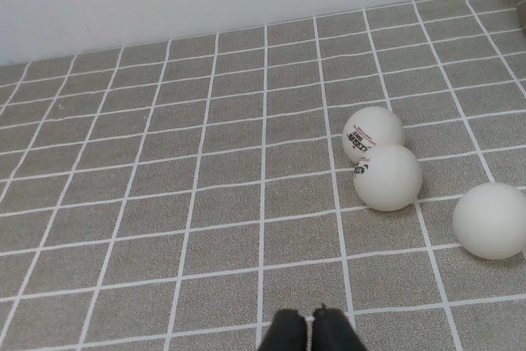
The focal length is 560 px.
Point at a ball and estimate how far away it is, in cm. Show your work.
Location: (494, 217)
Edges: (494, 182), (494, 259)
Apparent size = 259 - 182 = 77 px
True size: about 4.0 cm
Depth = focal length * true size / apparent size = 560 * 4.0 / 77 = 29.1 cm
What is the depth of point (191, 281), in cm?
31.7
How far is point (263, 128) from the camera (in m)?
0.42
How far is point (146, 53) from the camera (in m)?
0.54
